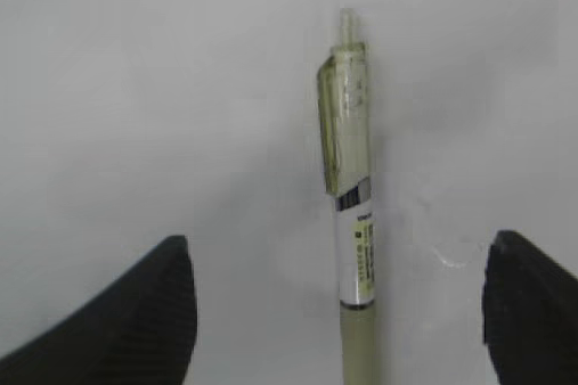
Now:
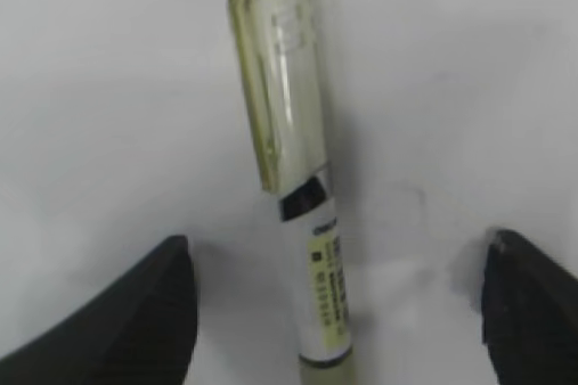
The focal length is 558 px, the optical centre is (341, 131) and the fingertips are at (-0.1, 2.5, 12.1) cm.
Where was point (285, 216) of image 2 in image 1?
[340, 208]
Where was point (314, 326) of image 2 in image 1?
[352, 280]
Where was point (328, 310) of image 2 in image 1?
[363, 271]
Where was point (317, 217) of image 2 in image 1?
[360, 210]
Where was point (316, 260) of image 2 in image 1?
[357, 237]
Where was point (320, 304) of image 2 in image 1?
[358, 266]
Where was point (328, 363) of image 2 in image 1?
[359, 307]
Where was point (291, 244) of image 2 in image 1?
[342, 225]
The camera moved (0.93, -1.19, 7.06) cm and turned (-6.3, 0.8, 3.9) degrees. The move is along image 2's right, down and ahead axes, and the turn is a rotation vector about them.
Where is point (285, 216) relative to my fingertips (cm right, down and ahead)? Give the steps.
Match in image 1: (340, 208)
Lens distortion: small
With the camera's turn undone = (340, 208) rotated by (6.3, -0.8, -3.9) degrees = (335, 146)
Shift in y = 146 − 216 = -70 px
Pixels from centre = 146 − 131 = 15 px
Depth = (focal length × move down − pixels from centre × move ahead) / shift = (558 × (-1.19) − 15 × 7.06) / (-70) = (-664.02 − 105.9) / (-70) = -769.92 / (-70) = 11.0 cm
Right of the camera = (x − centre x) × depth / focal length = (285 − 341) × 11.0 / 558 = -1.1 cm
Down from the camera = (y − centre y) × depth / focal length = (216 − 131) × 11.0 / 558 = 1.7 cm
From the fingertips = (right, down, depth) − fingertips = (-1.1, 1.7, 11.0) − (-0.1, 2.5, 12.1) = (-1.0, -0.8, -1.1) cm
Would closing now pinch that exact spot? maybe
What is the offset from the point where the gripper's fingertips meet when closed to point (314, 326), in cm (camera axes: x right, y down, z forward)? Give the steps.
Match in image 1: (352, 280)
Lens distortion: small
With the camera's turn undone = (352, 280) rotated by (6.3, -0.8, -3.9) degrees = (352, 215)
Shift in y = 215 − 326 = -111 px
Pixels from centre = 215 − 131 = 84 px
Depth = (focal length × move down − pixels from centre × move ahead) / shift = (558 × (-1.19) − 84 × 7.06) / (-111) = (-664.02 − 593.04) / (-111) = -1257.06 / (-111) = 11.3 cm
Right of the camera = (x − centre x) × depth / focal length = (314 − 341) × 11.3 / 558 = -0.5 cm
Down from the camera = (y − centre y) × depth / focal length = (326 − 131) × 11.3 / 558 = 3.9 cm
From the fingertips = (right, down, depth) − fingertips = (-0.5, 3.9, 11.3) − (-0.1, 2.5, 12.1) = (-0.4, 1.4, -0.8) cm
Would closing now pinch that exact spot? yes
